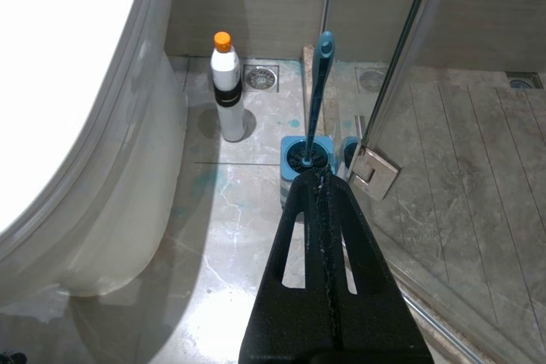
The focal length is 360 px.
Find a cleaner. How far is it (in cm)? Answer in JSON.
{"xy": [224, 59], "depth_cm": 66.0}
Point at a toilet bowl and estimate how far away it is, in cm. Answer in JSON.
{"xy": [56, 96], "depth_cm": 34.1}
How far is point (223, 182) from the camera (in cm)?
77.3
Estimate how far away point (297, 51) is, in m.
0.951
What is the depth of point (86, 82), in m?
0.349
